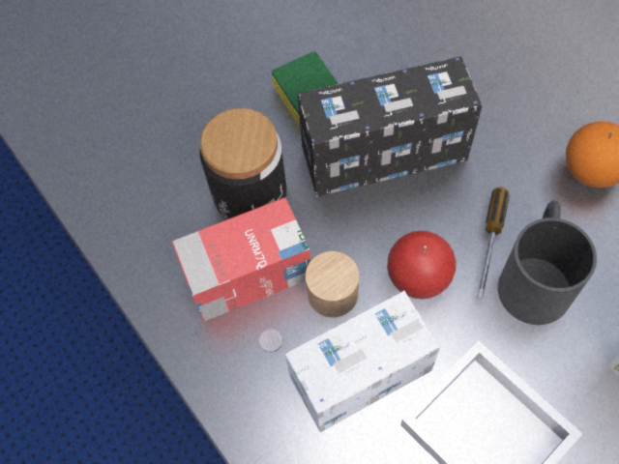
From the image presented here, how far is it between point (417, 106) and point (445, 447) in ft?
1.073

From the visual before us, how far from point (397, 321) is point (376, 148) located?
0.615 feet

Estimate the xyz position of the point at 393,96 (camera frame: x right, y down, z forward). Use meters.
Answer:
(0.083, -0.135, 0.790)

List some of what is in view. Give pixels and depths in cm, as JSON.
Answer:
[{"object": "tray", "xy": [487, 417], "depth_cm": 74.8}, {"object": "mug", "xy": [548, 264], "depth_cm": 81.3}]

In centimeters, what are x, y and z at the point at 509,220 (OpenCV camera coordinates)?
(21.1, -1.2, 84.1)

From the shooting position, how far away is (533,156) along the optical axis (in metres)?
0.875

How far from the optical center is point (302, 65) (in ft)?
2.971

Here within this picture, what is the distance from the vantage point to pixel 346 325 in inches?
28.21

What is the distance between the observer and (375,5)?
97.9 cm

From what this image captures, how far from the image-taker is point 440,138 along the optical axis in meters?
0.818

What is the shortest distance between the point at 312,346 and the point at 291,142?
0.906 feet

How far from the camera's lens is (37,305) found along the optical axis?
1626mm

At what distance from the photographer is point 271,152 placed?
76.2 cm

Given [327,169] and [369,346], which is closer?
[369,346]

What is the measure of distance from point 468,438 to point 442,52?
0.453 meters

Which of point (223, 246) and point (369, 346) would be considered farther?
point (223, 246)

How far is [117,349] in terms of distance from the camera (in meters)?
1.578

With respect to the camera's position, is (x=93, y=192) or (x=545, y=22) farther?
(x=545, y=22)
